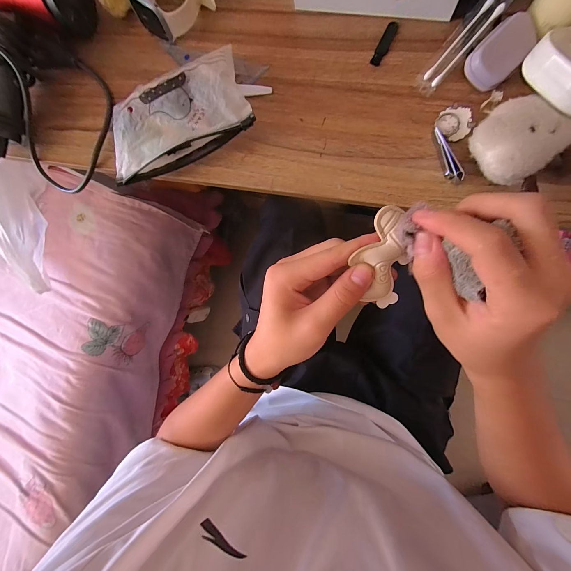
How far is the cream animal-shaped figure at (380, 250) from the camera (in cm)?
19.1
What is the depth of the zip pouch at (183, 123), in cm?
29.6
